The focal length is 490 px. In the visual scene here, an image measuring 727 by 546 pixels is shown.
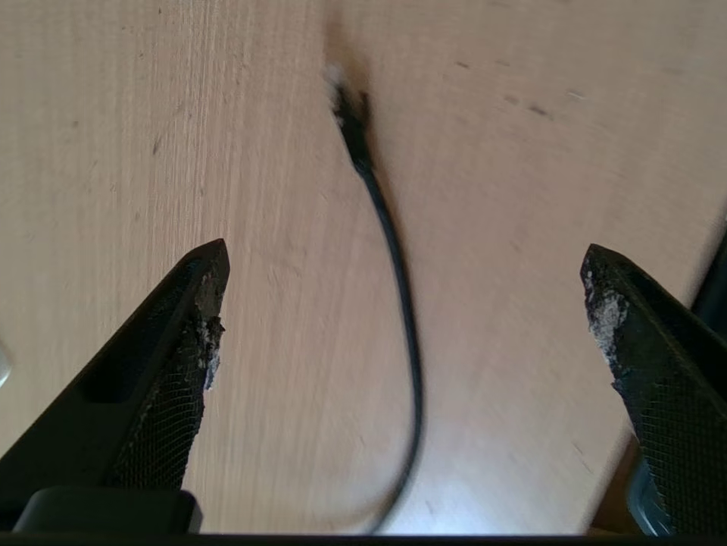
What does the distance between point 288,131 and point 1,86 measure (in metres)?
0.128

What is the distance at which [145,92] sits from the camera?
200 millimetres

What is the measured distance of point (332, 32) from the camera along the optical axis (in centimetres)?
17.9

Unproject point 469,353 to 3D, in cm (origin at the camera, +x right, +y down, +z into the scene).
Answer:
(4.6, 3.5, 21.3)

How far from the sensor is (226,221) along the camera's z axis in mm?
214

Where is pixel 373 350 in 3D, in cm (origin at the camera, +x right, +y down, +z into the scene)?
(0.5, 3.5, 22.2)

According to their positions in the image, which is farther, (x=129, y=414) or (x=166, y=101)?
(x=166, y=101)

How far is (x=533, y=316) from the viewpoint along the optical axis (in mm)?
201

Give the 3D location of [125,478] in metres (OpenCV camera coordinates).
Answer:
(-0.030, 0.026, 0.061)

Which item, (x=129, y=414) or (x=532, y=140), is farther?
(x=532, y=140)

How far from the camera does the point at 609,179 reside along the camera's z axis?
0.579 feet

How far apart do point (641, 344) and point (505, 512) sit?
7.51 inches

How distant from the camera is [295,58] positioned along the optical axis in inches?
7.26

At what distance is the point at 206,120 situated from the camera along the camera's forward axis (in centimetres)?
19.9

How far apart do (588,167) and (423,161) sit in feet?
0.195

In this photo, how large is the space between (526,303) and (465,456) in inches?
3.30

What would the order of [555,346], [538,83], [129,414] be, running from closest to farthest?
[129,414], [538,83], [555,346]

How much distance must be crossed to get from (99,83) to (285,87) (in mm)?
79

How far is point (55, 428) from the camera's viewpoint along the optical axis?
63mm

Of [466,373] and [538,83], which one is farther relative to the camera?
[466,373]

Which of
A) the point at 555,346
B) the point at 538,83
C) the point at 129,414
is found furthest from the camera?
the point at 555,346

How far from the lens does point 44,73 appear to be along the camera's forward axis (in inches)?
8.04

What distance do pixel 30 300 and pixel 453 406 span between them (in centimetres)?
21.6
